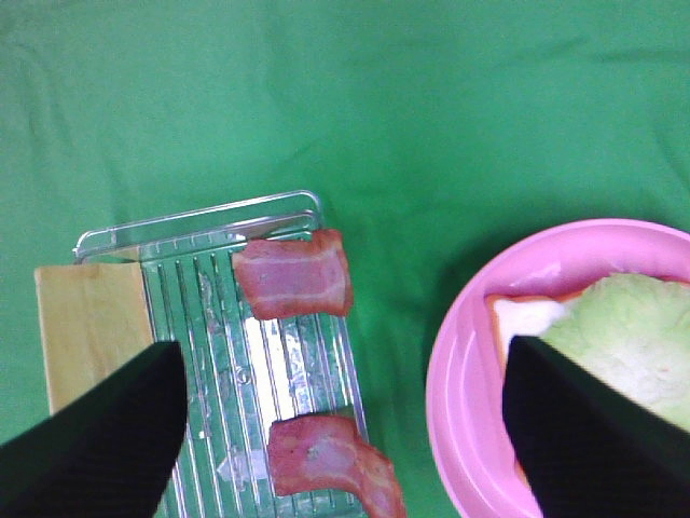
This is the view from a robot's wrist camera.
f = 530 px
Input: gap between jaw tips and the plate near x=564, y=258?
Output: 0.237 metres.
Input: In the left-right direction, how far is the slice near x=286, y=277 from the fingers?
Output: 0.031 metres to the left.
Input: Forward gap along the tool axis between gripper tips and the slice near x=286, y=277?
Output: 0.190 metres.
